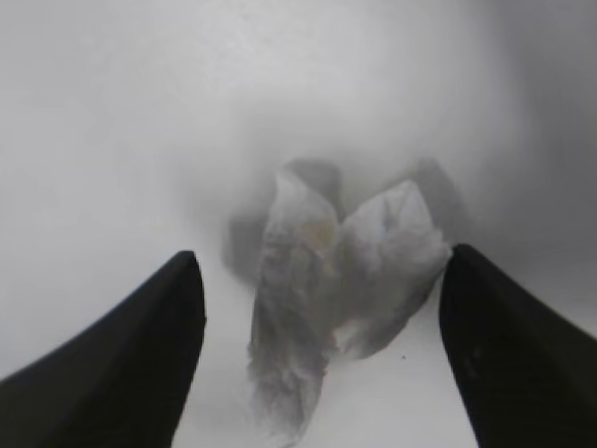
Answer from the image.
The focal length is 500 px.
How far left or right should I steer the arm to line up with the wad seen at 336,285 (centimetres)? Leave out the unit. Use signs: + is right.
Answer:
0.3
